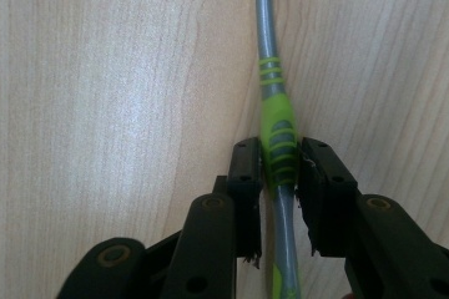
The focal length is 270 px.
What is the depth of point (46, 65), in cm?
9.5
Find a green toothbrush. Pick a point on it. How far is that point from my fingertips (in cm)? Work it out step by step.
Where the fingertips would meet: pixel (274, 165), depth: about 11.2 cm
Green toothbrush: pixel (277, 122), depth: about 8.2 cm
Ahead = object depth - fingertip depth = 8.2 - 11.2 = -3.0 cm
Right of the fingertips: about -0.1 cm
Down from the fingertips: about -1.5 cm
Total distance = sqrt(ahead^2 + right^2 + down^2) = sqrt((-3.0)^2 + (-0.1)^2 + (-1.5)^2) = 3.4 cm
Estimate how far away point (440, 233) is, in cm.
12.5
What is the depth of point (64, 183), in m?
0.107
